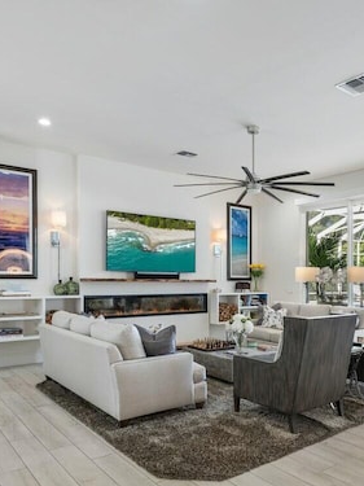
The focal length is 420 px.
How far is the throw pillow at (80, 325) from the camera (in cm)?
434.8
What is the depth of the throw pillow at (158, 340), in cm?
389.6
